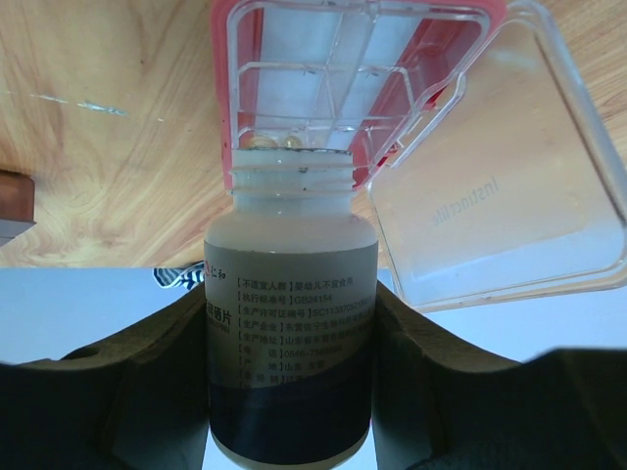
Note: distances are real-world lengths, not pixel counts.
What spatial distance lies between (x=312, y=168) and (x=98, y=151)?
11.1 cm

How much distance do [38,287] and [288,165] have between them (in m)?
0.455

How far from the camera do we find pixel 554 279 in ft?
0.300

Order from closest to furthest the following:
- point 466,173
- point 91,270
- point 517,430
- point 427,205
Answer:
point 517,430 < point 466,173 < point 427,205 < point 91,270

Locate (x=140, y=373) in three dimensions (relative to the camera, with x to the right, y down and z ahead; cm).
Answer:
(-3.1, 2.6, 6.9)

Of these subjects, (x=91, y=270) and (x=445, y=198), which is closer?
(x=445, y=198)

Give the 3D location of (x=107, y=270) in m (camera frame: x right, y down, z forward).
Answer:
(-0.249, 0.047, 0.464)

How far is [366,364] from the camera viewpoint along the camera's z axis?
0.105 metres

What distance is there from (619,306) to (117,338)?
1.841 ft

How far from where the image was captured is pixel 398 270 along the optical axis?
172mm

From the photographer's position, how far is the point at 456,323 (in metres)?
0.641

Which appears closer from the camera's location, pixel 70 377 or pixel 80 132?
pixel 70 377

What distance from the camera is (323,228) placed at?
9.3 centimetres

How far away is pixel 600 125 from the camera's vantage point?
0.075 meters

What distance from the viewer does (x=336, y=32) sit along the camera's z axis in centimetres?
10.0

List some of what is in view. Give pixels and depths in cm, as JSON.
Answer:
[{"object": "pink translucent box", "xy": [344, 58], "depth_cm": 11.0}, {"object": "small bottle", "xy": [292, 342], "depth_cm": 9.1}]

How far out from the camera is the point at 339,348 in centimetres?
9.5

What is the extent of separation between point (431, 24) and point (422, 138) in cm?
3.9
